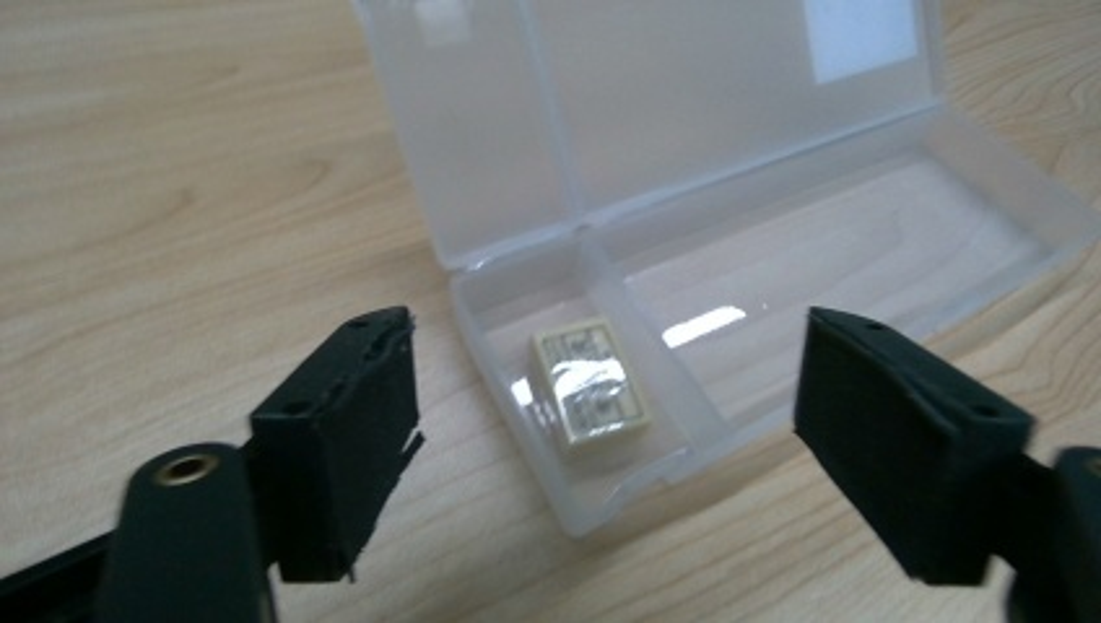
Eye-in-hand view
From one end to the other, the small labelled eraser is roughly 3.3 centimetres.
The image puts the small labelled eraser at a depth of 15.4 centimetres.
